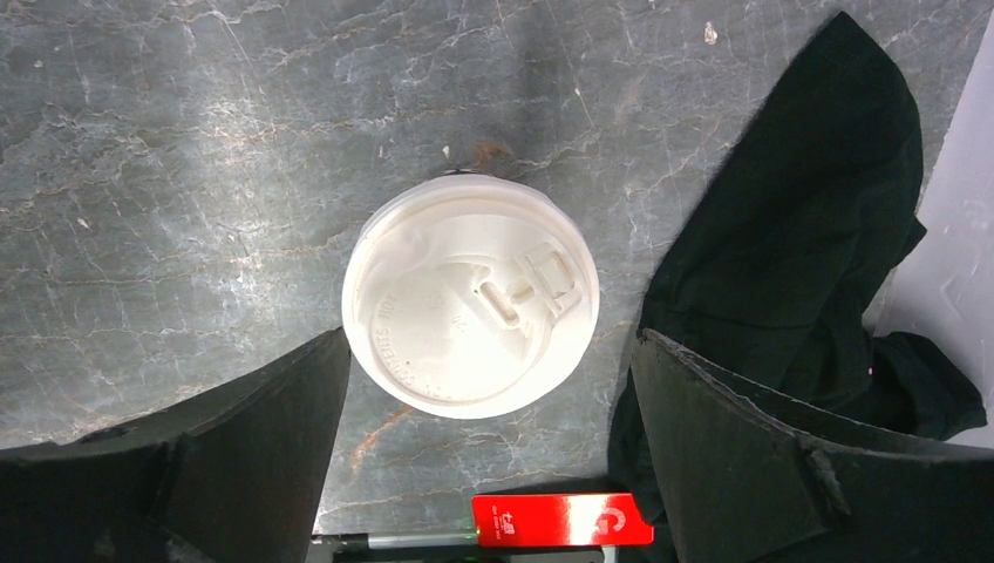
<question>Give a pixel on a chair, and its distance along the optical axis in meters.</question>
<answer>Chair not found</answer>
